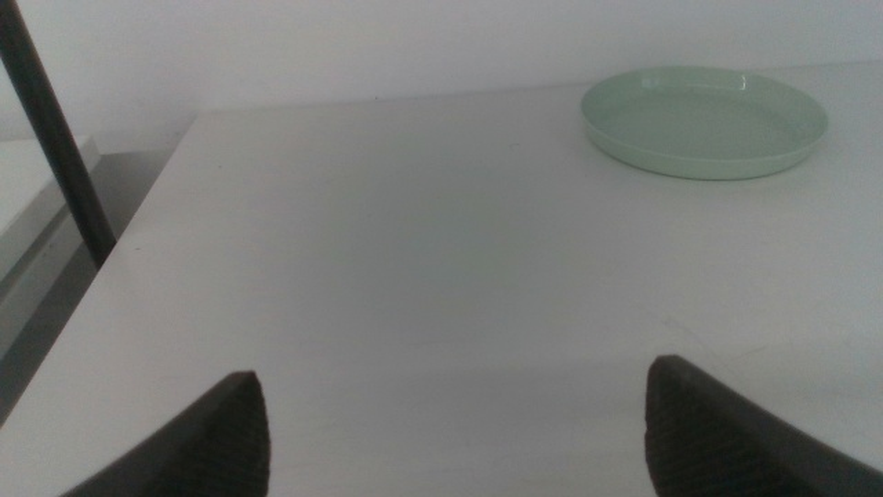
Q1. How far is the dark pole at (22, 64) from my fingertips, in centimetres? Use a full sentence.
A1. The distance from the fingertips to the dark pole at (22, 64) is 35.8 cm.

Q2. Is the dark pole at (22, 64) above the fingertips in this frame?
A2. Yes.

